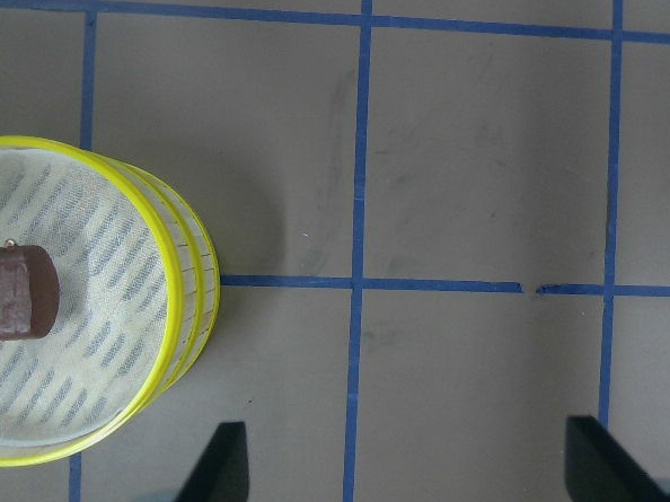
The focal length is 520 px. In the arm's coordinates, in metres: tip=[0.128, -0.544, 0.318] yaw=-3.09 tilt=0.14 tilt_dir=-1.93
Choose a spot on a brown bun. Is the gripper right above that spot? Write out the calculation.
Brown bun: pixel (23, 293)
Spot straight below the gripper: (358, 315)
Gap right in the image: about -0.221 m
Gap up in the image: about 0.032 m
Image right, in the arm's axes = (cos(yaw), sin(yaw)) = (cos(-3.09), sin(-3.09)) = (-0.999, -0.052)
Image up, in the arm's axes = (-sin(yaw), cos(yaw)) = (0.052, -0.999)
Move = gap right * image right + gap up * image up = -0.221 * (-0.999, -0.052) + 0.032 * (0.052, -0.999) = (0.222, -0.020) m
Target = tip + move = (0.128, -0.544) + (0.222, -0.020) = (0.350, -0.564) m
Distance to move = sqrt(0.222^2 + (-0.020)^2) = 0.223 m
Lined up (within 0.02 m)? 0.223 >= 0.02, so no
